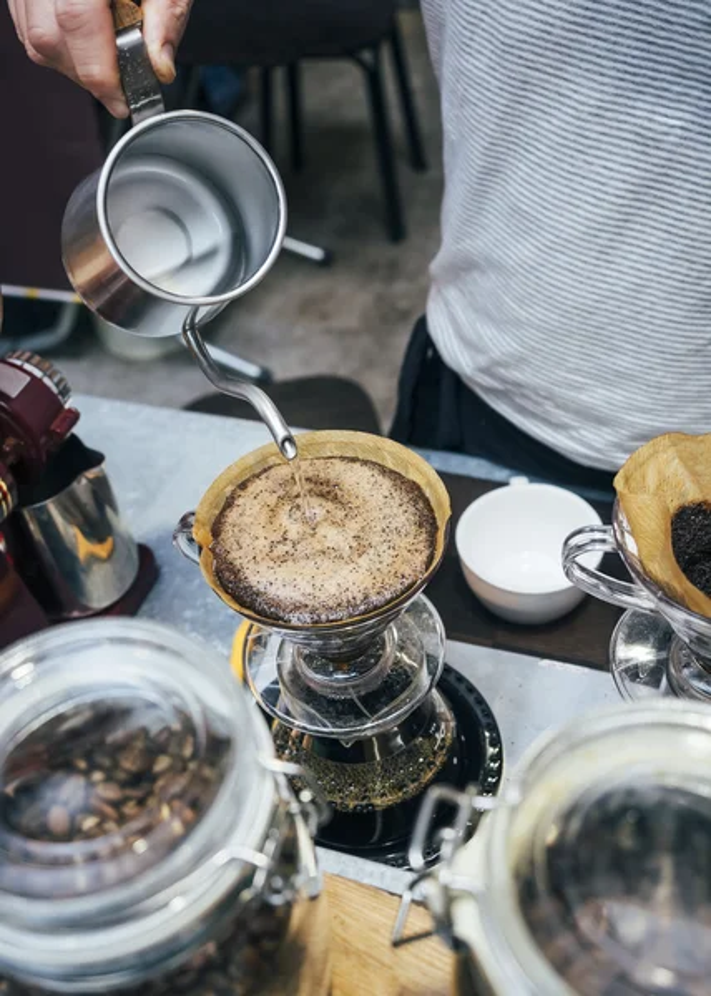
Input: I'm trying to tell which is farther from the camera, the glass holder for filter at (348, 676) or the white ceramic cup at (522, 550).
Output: white ceramic cup
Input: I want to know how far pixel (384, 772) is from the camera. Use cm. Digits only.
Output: 67.5
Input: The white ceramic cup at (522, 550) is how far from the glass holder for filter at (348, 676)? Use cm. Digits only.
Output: 20.4
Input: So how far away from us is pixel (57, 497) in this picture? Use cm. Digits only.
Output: 73.2
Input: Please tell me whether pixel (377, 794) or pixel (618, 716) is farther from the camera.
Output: pixel (377, 794)
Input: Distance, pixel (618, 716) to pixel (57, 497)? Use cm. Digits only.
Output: 35.5
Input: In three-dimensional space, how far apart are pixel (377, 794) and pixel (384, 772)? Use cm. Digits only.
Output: 1.2
